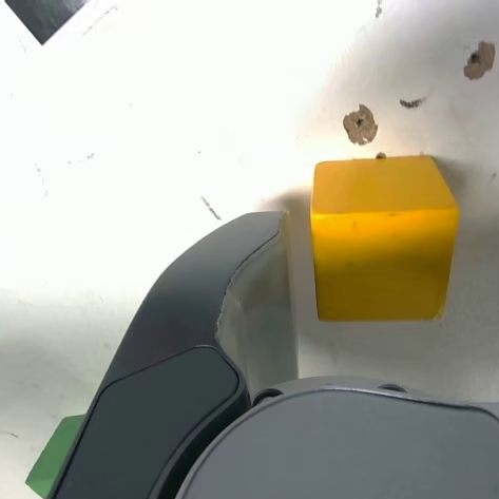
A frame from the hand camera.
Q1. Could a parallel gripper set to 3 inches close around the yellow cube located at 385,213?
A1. Yes

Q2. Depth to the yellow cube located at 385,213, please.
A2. 110 millimeters

